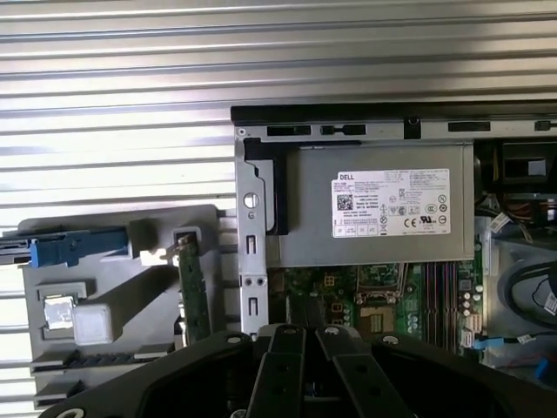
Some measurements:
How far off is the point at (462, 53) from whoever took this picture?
Roughly 14.5 in.
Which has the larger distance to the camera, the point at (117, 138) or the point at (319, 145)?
The point at (117, 138).
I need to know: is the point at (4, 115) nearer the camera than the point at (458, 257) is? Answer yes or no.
No.
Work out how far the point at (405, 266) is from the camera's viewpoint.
Roughly 14.3 in.
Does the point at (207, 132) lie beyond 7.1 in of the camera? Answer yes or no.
Yes.
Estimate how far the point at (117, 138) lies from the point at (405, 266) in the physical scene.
Roughly 13.3 in.
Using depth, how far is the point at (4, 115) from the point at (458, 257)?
Roughly 18.2 in.
